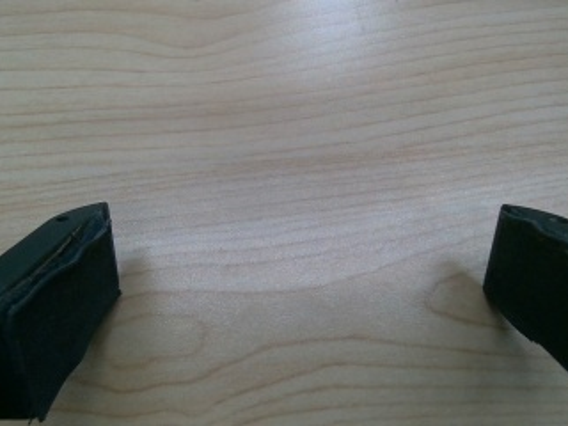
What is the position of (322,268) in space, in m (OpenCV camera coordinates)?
(0.010, 0.014, 0.100)

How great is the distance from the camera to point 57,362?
6.6 cm

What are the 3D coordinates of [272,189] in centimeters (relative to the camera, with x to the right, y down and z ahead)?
(-0.3, -0.7, 10.9)

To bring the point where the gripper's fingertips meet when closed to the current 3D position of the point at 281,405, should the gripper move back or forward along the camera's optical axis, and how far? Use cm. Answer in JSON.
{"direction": "back", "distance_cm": 2.6}

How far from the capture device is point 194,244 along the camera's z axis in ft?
0.333

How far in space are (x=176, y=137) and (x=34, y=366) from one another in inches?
2.90

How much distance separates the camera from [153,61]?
0.128 meters

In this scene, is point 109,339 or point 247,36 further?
point 247,36

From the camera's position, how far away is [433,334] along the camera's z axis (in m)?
0.094

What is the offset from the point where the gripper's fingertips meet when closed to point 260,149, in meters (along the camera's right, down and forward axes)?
(-0.010, -0.021, 0.002)

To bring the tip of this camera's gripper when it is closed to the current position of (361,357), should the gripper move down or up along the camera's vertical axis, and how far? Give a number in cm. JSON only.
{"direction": "down", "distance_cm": 3.2}

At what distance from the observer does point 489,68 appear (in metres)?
0.131

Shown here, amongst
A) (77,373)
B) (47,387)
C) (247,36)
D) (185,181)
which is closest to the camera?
(47,387)

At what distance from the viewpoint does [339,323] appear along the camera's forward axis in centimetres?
9.4

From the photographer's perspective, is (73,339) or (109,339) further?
(109,339)

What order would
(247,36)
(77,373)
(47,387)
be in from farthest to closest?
(247,36), (77,373), (47,387)

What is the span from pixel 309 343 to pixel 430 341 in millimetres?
29

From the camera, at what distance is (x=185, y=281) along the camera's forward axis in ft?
0.318

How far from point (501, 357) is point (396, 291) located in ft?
0.089

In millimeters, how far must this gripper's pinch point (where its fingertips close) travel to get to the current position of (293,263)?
16

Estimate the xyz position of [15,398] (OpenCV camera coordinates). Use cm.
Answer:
(-4.3, 3.0, 5.8)

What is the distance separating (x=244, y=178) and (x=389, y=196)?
4.1 cm

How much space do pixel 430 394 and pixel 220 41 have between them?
0.403 feet

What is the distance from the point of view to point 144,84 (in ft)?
0.405

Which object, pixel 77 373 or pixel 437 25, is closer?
pixel 77 373

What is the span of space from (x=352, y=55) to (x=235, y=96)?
4.3 centimetres

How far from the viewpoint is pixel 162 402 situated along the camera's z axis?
0.085m
